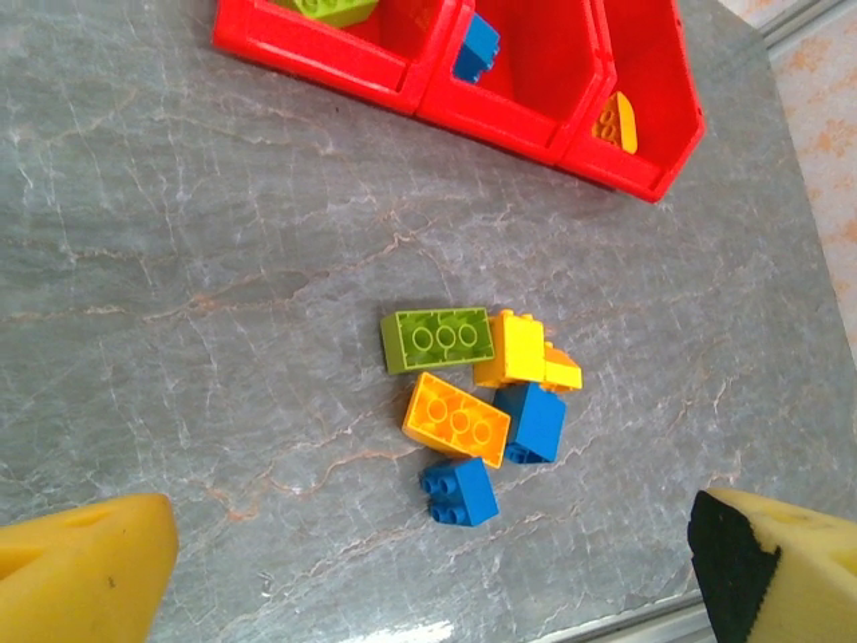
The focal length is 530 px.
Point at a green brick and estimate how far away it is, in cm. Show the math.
Pixel: (453, 335)
Edge pixels: (433, 309), (441, 366)
Apparent size = √((441 - 433)² + (366 - 309)²) = 58 px
Actual size ≈ 3.3 cm
Depth = focal length · actual size / apparent size = 530 · 3.3 / 58 = 30.2 cm
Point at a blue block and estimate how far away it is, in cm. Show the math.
Pixel: (537, 409)
Edge pixels: (529, 383), (529, 462)
Apparent size = 462 - 383 = 79 px
Actual size ≈ 5.0 cm
Depth = focal length · actual size / apparent size = 530 · 5.0 / 79 = 33.5 cm
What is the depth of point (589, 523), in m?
0.352
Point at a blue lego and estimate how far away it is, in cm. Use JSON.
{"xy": [480, 47], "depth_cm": 36.3}
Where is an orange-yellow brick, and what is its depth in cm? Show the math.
Pixel: (450, 421)
Edge pixels: (444, 451), (472, 396)
Apparent size = √((472 - 444)² + (451 - 396)²) = 62 px
Actual size ≈ 3.4 cm
Depth = focal length · actual size / apparent size = 530 · 3.4 / 62 = 29.1 cm
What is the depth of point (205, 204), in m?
0.269
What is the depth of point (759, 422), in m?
0.498
